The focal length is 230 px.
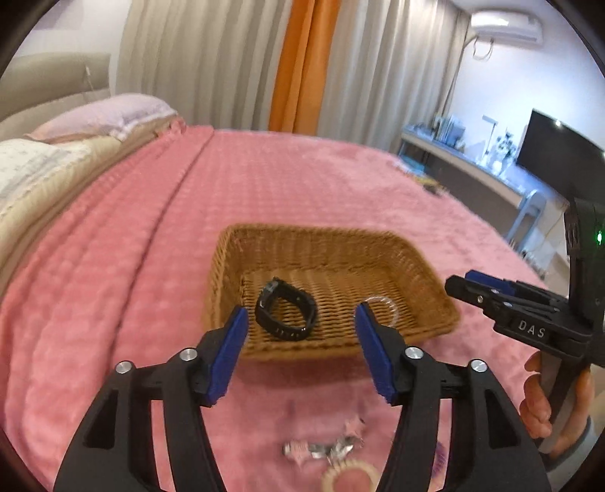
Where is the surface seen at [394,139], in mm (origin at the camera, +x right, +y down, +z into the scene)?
(911, -1085, 1973)

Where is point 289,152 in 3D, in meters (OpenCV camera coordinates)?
(-0.050, -0.397, 0.888)

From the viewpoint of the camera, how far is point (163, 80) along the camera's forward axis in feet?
3.964

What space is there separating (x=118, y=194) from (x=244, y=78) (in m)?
1.545

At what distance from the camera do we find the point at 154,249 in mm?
312

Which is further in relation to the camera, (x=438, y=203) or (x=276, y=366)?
(x=438, y=203)

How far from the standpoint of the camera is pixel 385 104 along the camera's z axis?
5.690 feet

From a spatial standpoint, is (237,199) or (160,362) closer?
(160,362)

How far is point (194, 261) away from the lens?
1.023 feet

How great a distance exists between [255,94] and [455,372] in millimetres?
1925

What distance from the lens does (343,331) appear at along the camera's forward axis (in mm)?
254

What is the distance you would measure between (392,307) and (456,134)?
7.551 ft

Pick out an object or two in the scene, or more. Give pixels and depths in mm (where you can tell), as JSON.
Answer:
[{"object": "wicker basket", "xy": [333, 242], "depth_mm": 335}, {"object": "pale beaded ring", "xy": [350, 477]}, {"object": "pink blanket", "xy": [151, 227], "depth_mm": 336}]

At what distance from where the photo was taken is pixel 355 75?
153.7 centimetres

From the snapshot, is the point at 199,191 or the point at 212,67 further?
the point at 212,67

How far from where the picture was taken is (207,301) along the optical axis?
19.7 cm

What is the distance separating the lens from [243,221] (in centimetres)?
41.4

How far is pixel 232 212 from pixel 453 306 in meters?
0.407
